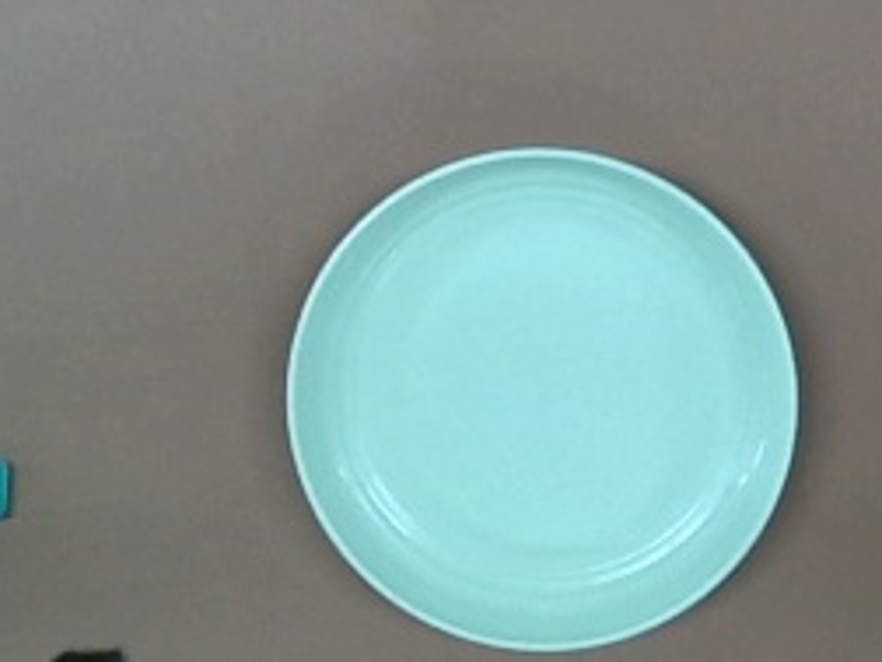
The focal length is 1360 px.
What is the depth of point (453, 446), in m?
0.548
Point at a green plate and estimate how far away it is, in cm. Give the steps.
Position in the image: (540, 366)
Edge pixels: (288, 401), (796, 401)
Span in pixels = 796 - 288 = 508 px
Real span ~ 19.8 cm
Distance = focal length * real span / span in pixels = 1360 * 19.8 / 508 = 53.0 cm
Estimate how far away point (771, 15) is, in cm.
53.5
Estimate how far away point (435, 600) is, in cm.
54.2
